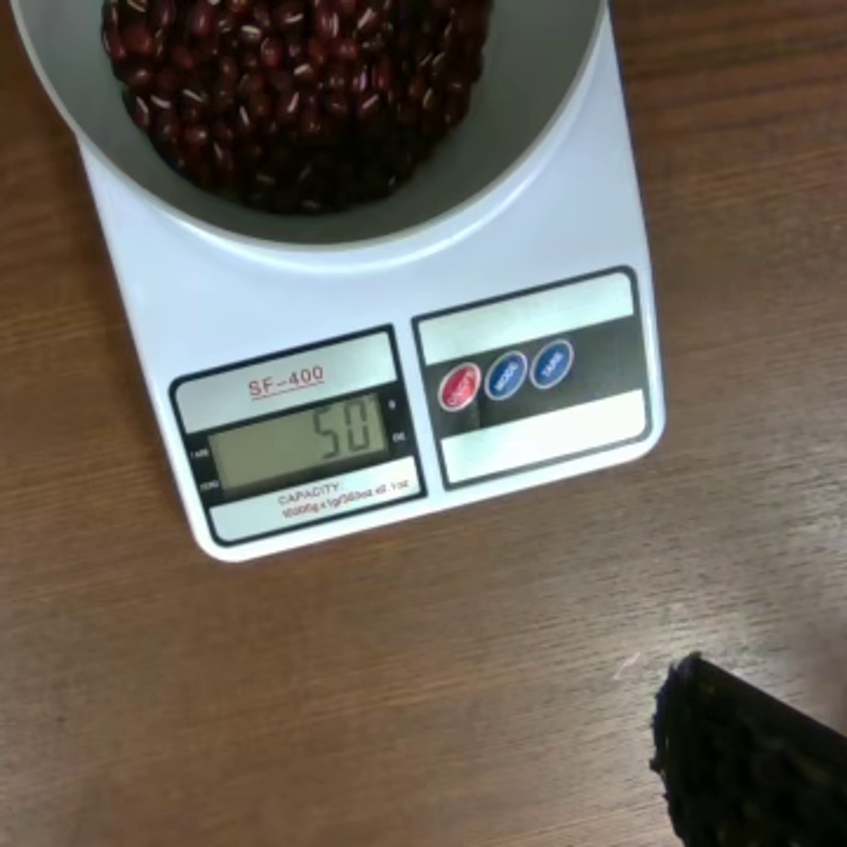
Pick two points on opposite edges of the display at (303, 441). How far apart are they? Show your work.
True size: about 5.1 cm
Edges: (217, 465), (381, 421)
Size in the image = sqrt((381 - 217)^2 + (465 - 421)^2) = 170 px
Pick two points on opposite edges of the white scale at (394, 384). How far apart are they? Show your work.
True size: about 15.1 cm
Edges: (142, 359), (643, 232)
Size in the image = sqrt((643 - 142)^2 + (359 - 232)^2) = 517 px
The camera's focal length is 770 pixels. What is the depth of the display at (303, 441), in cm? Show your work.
Depth = focal length * true size / size in the image = 770 * 5.1 / 170 = 23.1 cm
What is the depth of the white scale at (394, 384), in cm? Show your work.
Depth = focal length * true size / size in the image = 770 * 15.1 / 517 = 22.5 cm
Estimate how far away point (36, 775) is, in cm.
26.3
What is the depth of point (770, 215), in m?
0.247
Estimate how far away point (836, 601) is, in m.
0.271
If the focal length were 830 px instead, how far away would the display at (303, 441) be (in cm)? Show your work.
Depth = focal length * true size / size in the image = 830 * 5.1 / 170 = 24.9 cm
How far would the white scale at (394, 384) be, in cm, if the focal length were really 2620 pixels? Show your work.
Depth = focal length * true size / size in the image = 2620 * 15.1 / 517 = 76.5 cm
